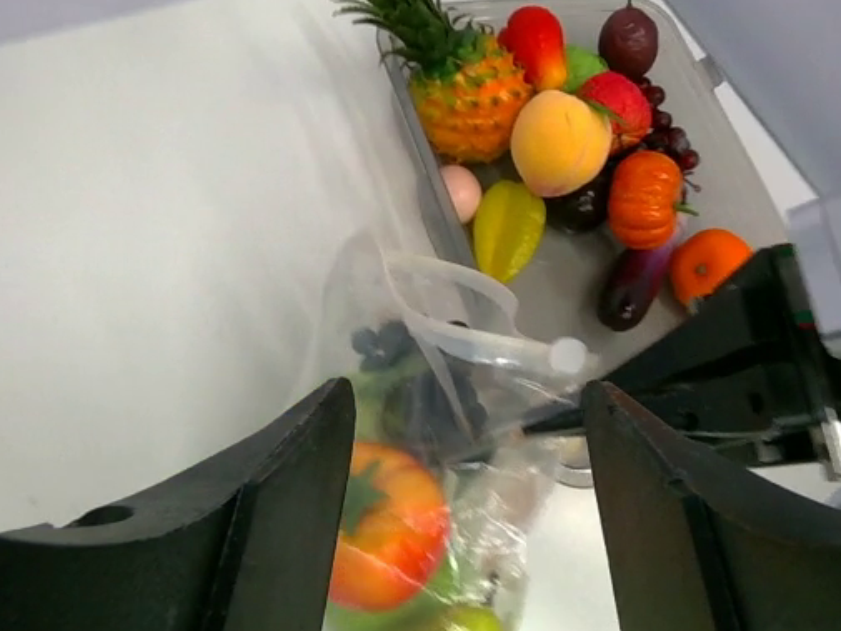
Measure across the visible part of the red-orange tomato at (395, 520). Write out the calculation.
Physical size ≈ 7.6 cm
Endpoints: (379, 610), (407, 454)
Size in the image = √((407 − 379)² + (610 − 454)²) = 158 px
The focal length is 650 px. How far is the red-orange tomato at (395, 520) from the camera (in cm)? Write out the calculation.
Depth = focal length × physical size / size in the image = 650 × 7.6 / 158 = 31.3 cm
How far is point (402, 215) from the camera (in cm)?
57.8
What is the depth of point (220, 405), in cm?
47.6
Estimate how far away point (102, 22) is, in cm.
56.6
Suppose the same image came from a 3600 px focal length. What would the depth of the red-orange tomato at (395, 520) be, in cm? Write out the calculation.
Depth = focal length × physical size / size in the image = 3600 × 7.6 / 158 = 173.2 cm
